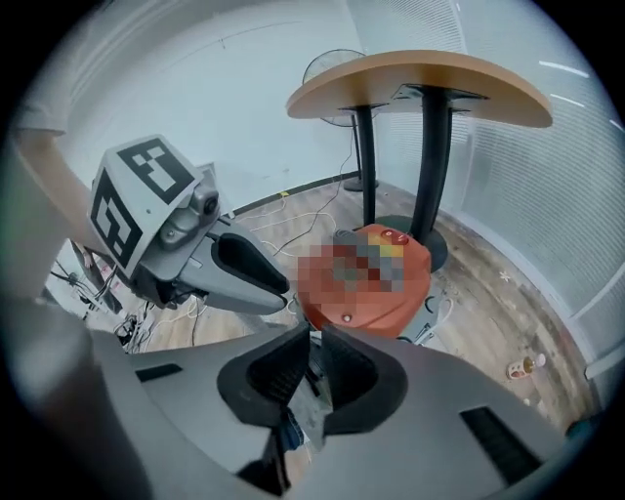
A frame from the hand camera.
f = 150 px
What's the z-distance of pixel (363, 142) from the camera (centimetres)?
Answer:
61.6
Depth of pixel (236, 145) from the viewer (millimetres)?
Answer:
1328
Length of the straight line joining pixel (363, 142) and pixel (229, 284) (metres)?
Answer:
0.826
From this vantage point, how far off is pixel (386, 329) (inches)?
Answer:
6.8
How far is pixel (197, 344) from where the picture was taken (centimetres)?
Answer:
58.1
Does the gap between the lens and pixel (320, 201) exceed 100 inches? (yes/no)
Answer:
no
